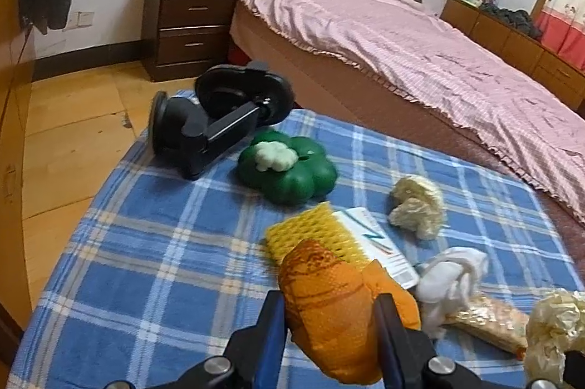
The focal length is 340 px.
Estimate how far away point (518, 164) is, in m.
0.822
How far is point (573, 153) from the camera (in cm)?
93.0
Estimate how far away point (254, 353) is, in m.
0.080
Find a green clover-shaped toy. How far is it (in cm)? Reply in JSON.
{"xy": [293, 171], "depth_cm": 30.0}
